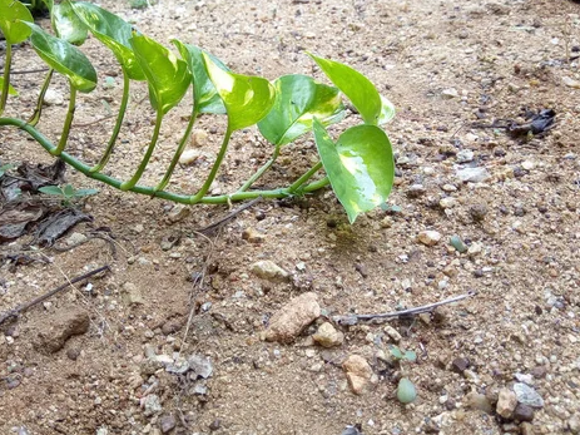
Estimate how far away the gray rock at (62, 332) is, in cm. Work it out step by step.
Opposite edges: (35, 346), (86, 310)
True span ≈ 3.1 cm
Span in pixels = √((86 - 35)² + (346 - 310)²) = 62 px
Focal length ≈ 640 px
Distance from the camera = focal length · true span / span in pixels = 640 · 3.1 / 62 = 32.0 cm
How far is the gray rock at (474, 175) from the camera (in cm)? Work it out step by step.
Opposite edges: (455, 175), (488, 174)
True span ≈ 2.1 cm
Span in pixels = √((488 - 455)² + (175 - 174)²) = 33 px
Distance from the camera = focal length · true span / span in pixels = 640 · 2.1 / 33 = 40.7 cm
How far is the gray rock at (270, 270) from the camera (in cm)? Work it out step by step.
Opposite edges: (250, 266), (290, 275)
True span ≈ 2.2 cm
Span in pixels = √((290 - 250)² + (275 - 266)²) = 41 px
Distance from the camera = focal length · true span / span in pixels = 640 · 2.2 / 41 = 34.3 cm
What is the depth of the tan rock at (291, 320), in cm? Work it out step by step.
Opposite edges: (266, 340), (317, 294)
True span ≈ 3.4 cm
Span in pixels = √((317 - 266)² + (340 - 294)²) = 69 px
Distance from the camera = focal length · true span / span in pixels = 640 · 3.4 / 69 = 31.5 cm
